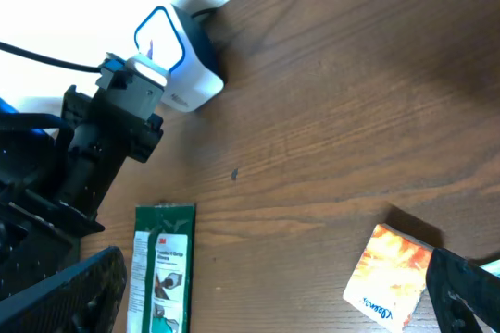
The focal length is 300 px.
(1) Taking the packet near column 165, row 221 as the fixed target, in which direction, right or left, must the orange box near column 384, row 288 travel within the frame?
Solution: left
(2) Within the camera frame, is the packet situated up or down from the orange box near column 384, row 288?
Solution: up
(3) With the orange box near column 384, row 288 as the destination, does the packet travel closer to the camera or farther from the camera?
Solution: closer
